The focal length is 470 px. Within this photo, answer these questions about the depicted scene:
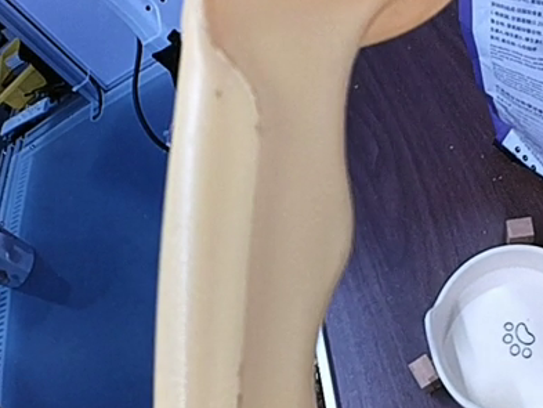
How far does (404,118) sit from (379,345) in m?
0.23

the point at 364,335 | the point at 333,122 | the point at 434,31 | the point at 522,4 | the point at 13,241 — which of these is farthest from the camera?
the point at 13,241

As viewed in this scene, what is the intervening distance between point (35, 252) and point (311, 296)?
684 millimetres

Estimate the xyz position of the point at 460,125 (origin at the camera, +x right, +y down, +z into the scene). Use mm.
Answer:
(190, -79, 441)

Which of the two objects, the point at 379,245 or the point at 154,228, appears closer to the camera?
the point at 379,245

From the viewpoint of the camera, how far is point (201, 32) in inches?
2.28

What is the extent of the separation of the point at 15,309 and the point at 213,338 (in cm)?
67.1

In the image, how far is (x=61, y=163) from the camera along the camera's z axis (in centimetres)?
72.0

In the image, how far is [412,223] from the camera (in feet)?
1.36

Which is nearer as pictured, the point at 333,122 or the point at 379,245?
the point at 333,122

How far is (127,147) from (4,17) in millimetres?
291

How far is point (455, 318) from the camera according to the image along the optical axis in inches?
13.05

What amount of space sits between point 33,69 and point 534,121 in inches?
34.59

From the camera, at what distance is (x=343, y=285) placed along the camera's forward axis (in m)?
0.41

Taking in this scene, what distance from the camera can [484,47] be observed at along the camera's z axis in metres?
0.26

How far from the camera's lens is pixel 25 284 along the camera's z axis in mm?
616

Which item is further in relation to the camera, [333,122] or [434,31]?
[434,31]

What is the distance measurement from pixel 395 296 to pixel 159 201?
31.5 cm

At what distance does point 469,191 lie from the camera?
40.4cm

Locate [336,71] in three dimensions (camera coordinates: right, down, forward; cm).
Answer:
(1.0, -2.0, 6.8)

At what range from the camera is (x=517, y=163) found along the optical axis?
1.291 ft

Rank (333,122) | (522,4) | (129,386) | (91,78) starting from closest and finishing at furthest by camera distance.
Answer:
(333,122)
(522,4)
(129,386)
(91,78)

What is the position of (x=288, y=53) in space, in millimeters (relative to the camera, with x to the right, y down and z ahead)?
(3, -21, 64)
